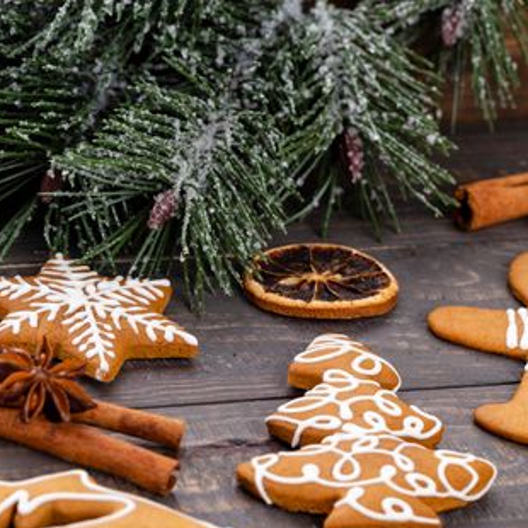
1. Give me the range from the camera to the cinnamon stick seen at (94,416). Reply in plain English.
The cinnamon stick seen at (94,416) sits 614 millimeters from the camera.
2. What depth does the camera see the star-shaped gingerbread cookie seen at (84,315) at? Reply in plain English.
The distance between the lens and the star-shaped gingerbread cookie seen at (84,315) is 656 millimeters.
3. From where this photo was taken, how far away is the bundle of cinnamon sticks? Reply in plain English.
From the look of it, the bundle of cinnamon sticks is 609 millimeters from the camera.
